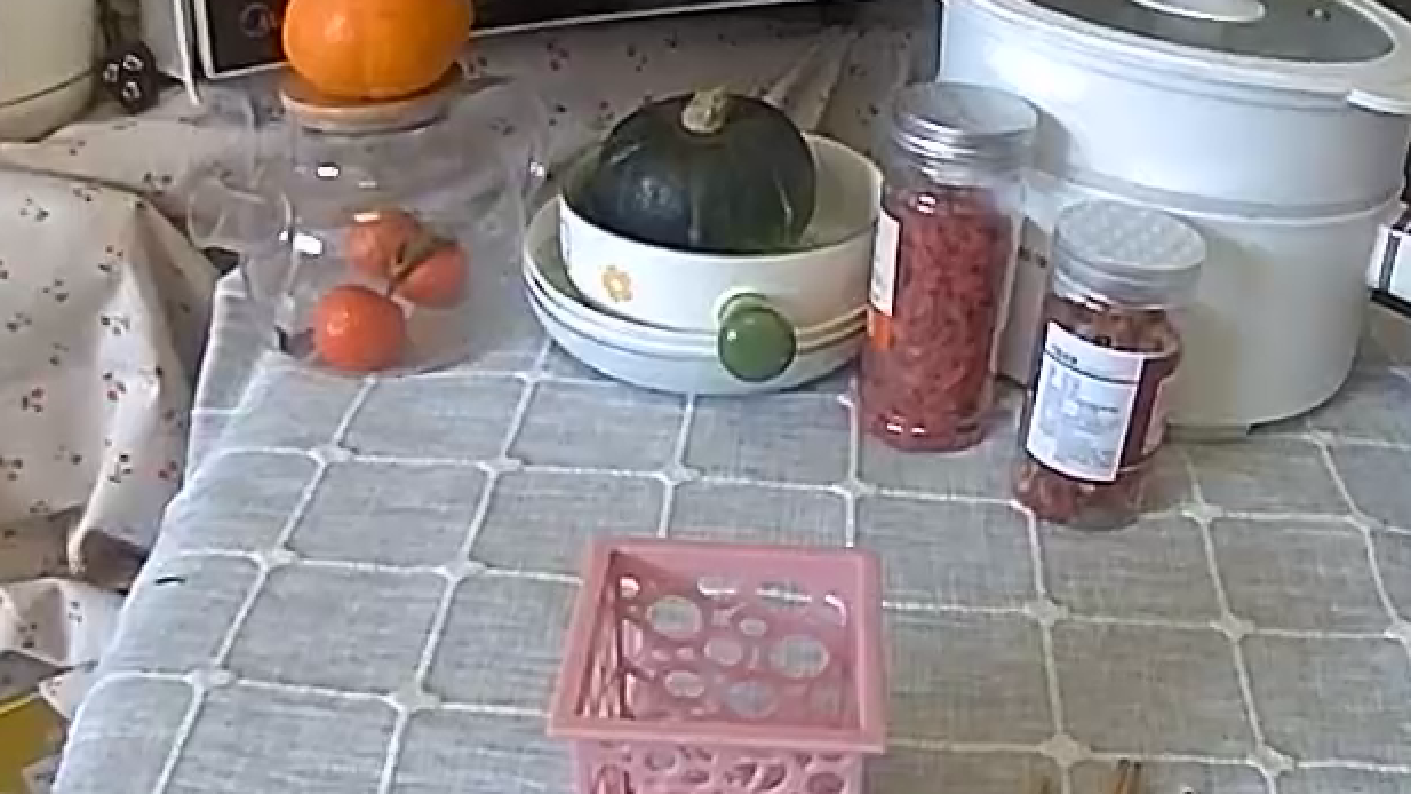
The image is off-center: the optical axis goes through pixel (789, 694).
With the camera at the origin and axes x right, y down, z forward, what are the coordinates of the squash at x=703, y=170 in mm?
[-14, -185, 585]
